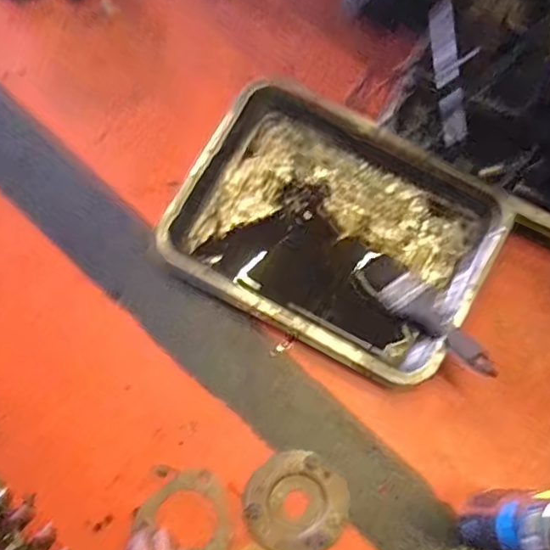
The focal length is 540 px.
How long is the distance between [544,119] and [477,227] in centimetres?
13.9

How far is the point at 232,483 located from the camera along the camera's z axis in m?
0.56

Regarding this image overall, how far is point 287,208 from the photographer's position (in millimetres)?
693

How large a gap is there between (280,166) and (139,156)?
186mm

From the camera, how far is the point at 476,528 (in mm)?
536

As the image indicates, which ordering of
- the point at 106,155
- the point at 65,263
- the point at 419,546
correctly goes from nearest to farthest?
the point at 419,546
the point at 65,263
the point at 106,155

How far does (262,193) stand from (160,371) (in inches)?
9.92

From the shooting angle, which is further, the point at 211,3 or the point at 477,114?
the point at 211,3

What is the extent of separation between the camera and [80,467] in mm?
576

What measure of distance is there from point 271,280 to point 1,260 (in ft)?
1.10

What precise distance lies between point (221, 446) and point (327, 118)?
401 millimetres

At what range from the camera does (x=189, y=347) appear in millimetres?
632

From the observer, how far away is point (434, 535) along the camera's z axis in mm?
540

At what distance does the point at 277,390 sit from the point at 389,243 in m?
0.22

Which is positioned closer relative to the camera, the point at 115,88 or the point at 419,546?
the point at 419,546

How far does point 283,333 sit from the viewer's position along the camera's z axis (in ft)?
2.00

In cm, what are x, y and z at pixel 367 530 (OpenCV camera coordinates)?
(10.0, 27.7, 55.3)

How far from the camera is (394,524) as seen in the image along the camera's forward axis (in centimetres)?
55.1

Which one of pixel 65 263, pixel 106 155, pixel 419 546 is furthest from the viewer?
pixel 106 155

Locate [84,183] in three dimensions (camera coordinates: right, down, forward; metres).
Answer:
(-0.225, -0.104, 0.667)

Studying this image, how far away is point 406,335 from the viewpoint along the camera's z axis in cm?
62.0

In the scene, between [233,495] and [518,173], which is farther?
[518,173]

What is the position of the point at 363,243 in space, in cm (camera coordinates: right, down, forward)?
(10.6, -3.5, 65.6)
